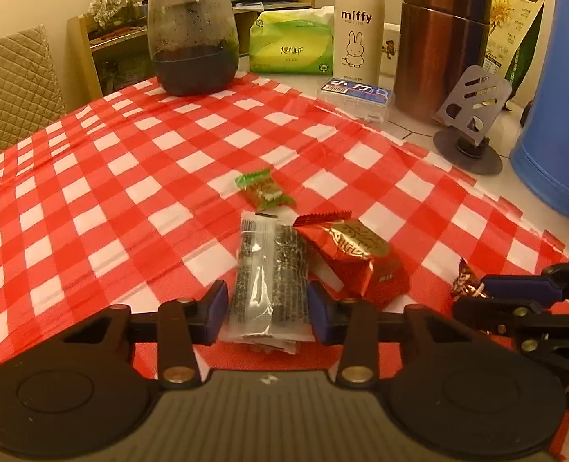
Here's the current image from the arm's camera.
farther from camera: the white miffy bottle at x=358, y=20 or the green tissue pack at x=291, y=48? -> My answer is the green tissue pack.
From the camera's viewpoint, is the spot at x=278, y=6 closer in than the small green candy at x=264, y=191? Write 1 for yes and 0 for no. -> 0
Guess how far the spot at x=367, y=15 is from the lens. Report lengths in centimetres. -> The depth is 30.2 cm.
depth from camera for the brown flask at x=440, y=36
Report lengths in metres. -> 0.259 m.
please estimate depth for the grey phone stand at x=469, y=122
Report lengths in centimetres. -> About 24.6 cm from the camera.
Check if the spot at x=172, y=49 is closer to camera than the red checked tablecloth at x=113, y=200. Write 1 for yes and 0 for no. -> 0
